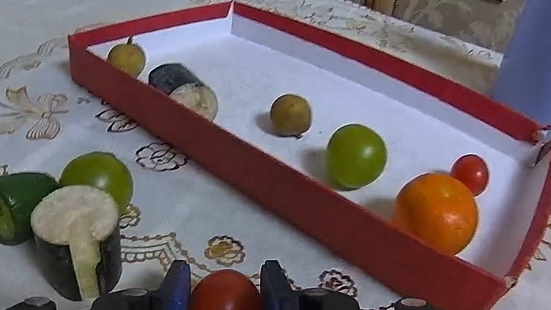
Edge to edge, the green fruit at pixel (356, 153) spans 3.3 centimeters.
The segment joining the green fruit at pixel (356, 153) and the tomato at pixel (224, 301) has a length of 13.3 centimeters.
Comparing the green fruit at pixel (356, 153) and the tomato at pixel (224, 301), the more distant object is the green fruit.
